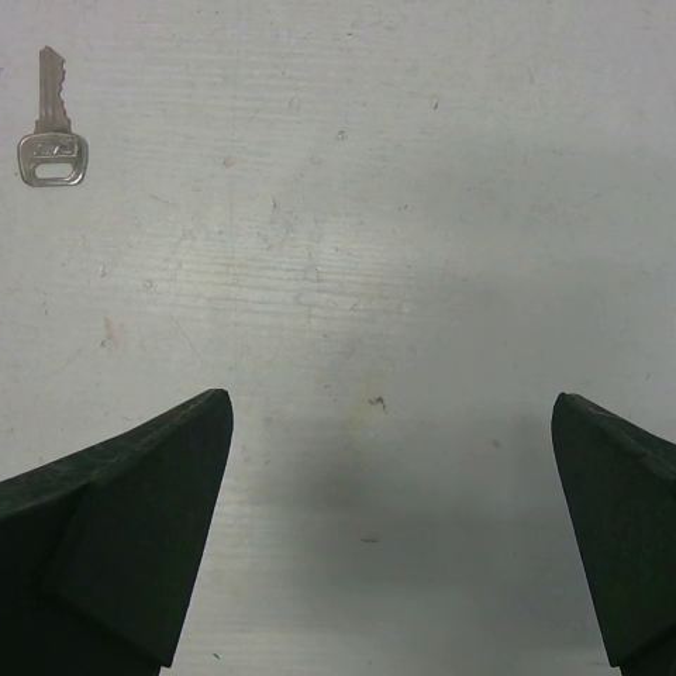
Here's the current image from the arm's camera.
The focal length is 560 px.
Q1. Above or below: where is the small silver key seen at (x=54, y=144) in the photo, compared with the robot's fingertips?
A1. above

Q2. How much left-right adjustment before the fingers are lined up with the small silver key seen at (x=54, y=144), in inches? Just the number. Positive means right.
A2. -5.0

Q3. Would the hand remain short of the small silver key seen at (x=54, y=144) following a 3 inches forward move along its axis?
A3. yep

